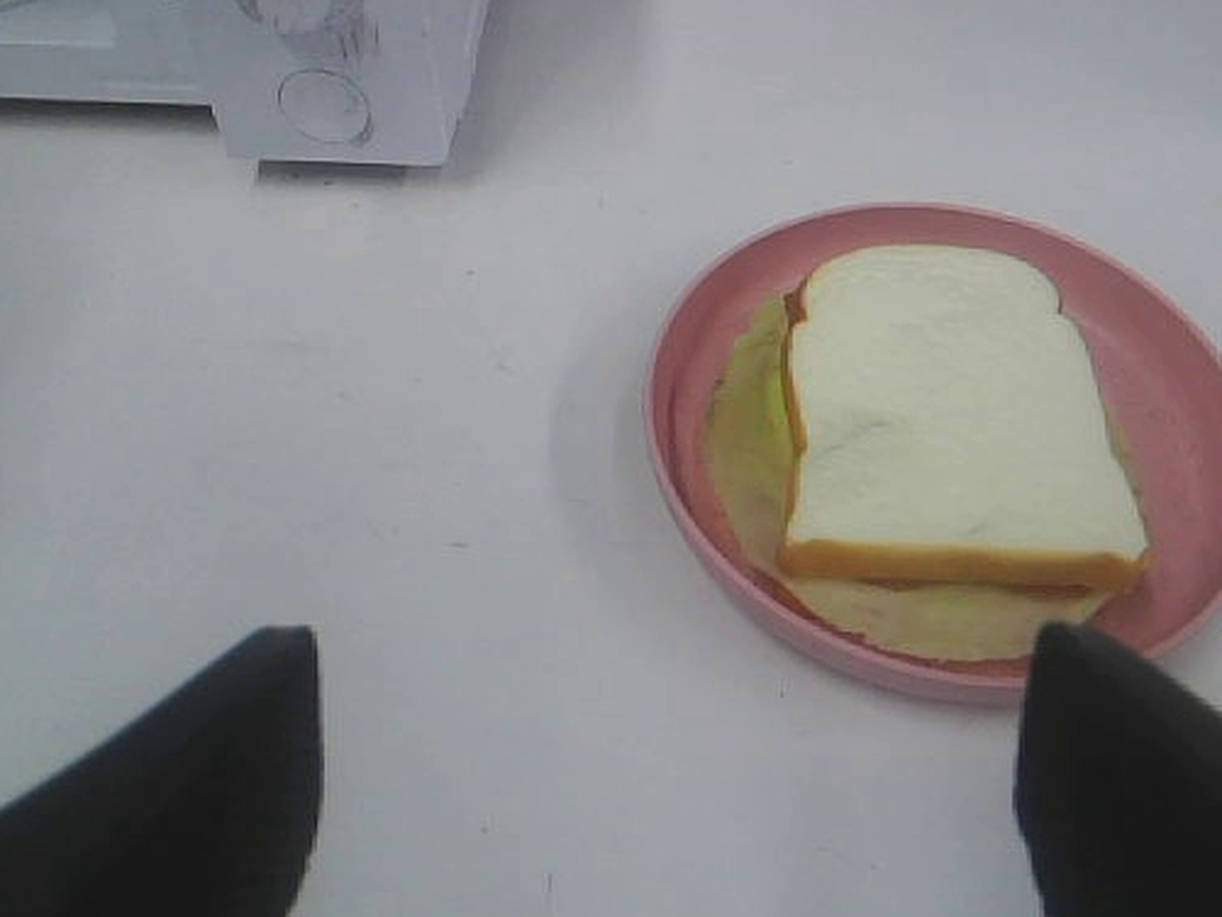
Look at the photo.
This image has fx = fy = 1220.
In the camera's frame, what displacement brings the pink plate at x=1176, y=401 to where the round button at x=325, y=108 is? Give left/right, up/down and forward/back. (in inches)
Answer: 12.8 in to the left / 4.7 in up / 1.7 in forward
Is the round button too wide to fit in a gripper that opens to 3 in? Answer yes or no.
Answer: no
